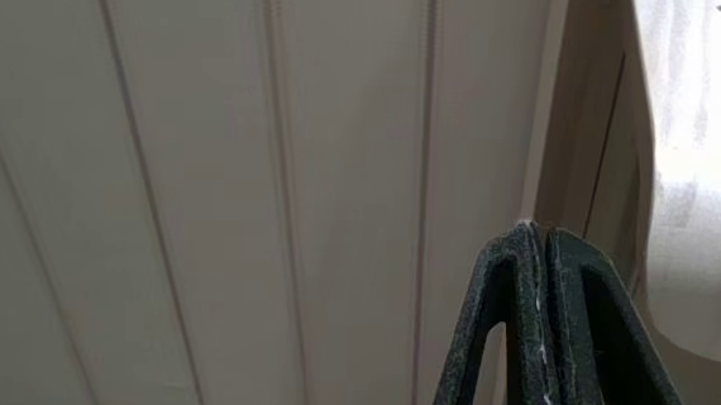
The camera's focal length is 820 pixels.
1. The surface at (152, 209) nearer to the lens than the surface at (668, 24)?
no
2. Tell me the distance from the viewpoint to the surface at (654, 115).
Its depth is about 304 millimetres.
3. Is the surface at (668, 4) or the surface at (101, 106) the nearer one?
The surface at (668, 4) is closer.
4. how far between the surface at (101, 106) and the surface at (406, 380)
About 468 millimetres, straight-line.
